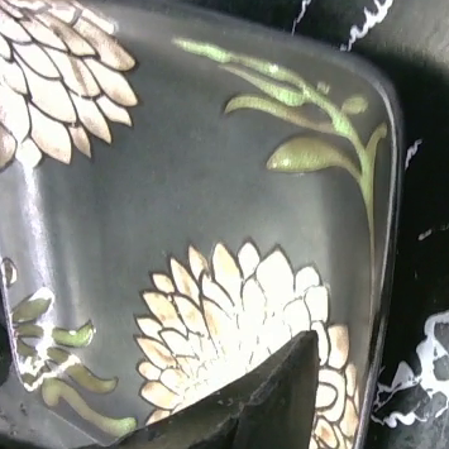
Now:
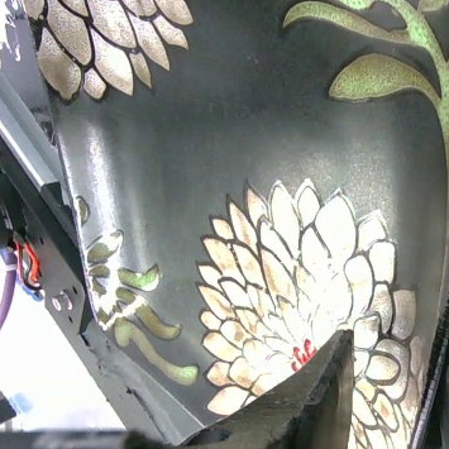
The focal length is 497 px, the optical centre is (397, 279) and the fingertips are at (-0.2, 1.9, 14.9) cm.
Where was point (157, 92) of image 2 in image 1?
[97, 162]
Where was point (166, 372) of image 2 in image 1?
[101, 426]
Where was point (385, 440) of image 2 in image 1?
out of view
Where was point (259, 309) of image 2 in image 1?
[201, 355]
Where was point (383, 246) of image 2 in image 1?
[318, 290]
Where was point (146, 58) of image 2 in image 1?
[86, 132]
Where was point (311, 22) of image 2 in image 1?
[251, 111]
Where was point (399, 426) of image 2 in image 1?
[339, 445]
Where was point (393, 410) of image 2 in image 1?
[333, 431]
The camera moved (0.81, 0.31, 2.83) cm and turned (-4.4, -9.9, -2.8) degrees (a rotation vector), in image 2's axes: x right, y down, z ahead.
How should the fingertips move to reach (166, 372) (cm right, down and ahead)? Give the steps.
In image 1: (101, 426)
Lens distortion: small
With the camera's turn undone = (101, 426) rotated by (4.4, 9.9, 2.8) degrees = (206, 364)
Parallax in x = 206 - 166 = 40 px
Pixels from centre = 206 - 397 = -191 px
Depth = (focal length * move right - pixels from centre * move ahead) / parallax = (497 * 0.81 - (-191) * 2.83) / 40 = (402.57 - (-540.53)) / 40 = 943.1 / 40 = 23.6 cm
Right of the camera = (x - centre x) * depth / focal length = (166 - 397) * 23.6 / 497 = -11.0 cm
Down from the camera = (y - centre y) * depth / focal length = (372 - 279) * 23.6 / 497 = 4.4 cm
Offset = (right, down, depth) - fingertips = (-11.0, 4.4, 23.6) - (-0.2, 1.9, 14.9) = (-10.8, 2.5, 8.7) cm
Between the fingers? no
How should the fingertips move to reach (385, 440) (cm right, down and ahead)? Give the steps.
In image 1: out of view, so can't triangulate
Estimated depth ≈ 16.3 cm
Right of the camera = (x - centre x) * depth / focal length = (385 - 397) * 16.3 / 497 = -0.4 cm
Down from the camera = (y - centre y) * depth / focal length = (440 - 279) * 16.3 / 497 = 5.3 cm
Offset = (right, down, depth) - fingertips = (-0.4, 5.3, 16.3) - (-0.2, 1.9, 14.9) = (-0.2, 3.4, 1.4) cm
Between the fingers? no
